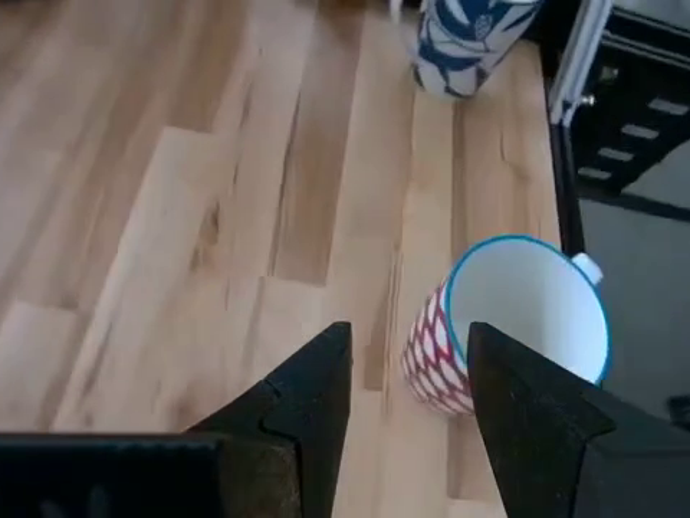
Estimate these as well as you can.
If the blue mug @ [472, 29] and the red-and-white patterned mug @ [516, 287] were towed in a line straight toward the camera, would the red-and-white patterned mug @ [516, 287] be in front? Answer in JSON.
Answer:
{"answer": "yes"}
If the photo were rotated 180 degrees, which side would the red-and-white patterned mug @ [516, 287] end up on, right or left? Answer in JSON.
Answer:
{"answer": "left"}
